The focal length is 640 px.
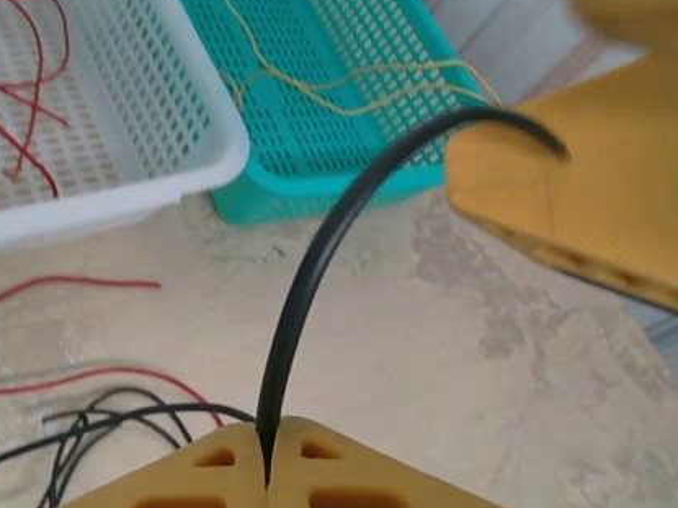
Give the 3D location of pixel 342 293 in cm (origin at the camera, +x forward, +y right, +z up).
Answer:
(51.5, 0.1, -3.1)

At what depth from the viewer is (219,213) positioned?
0.483 meters

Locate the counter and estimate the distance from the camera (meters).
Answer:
(446, 371), 0.530 meters

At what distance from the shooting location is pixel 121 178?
44.9 cm

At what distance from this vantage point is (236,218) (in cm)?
47.6

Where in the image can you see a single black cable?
(316, 260)

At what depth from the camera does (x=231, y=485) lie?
0.073 m

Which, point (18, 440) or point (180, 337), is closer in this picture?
point (18, 440)

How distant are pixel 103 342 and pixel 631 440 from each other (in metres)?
0.463

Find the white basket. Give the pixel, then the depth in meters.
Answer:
(71, 211), 0.309 meters

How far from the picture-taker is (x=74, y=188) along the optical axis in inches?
16.79

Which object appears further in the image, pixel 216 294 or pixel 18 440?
pixel 216 294

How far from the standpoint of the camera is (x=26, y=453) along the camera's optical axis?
0.342 meters

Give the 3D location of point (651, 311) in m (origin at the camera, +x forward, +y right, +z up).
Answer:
(0.746, 0.339, -0.061)

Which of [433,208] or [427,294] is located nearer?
[427,294]

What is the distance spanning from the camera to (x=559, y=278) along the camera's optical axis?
2.179ft

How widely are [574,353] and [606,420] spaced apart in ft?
0.203

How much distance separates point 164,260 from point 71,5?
0.233 meters

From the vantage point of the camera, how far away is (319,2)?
2.175 ft

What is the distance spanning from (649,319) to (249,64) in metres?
0.518
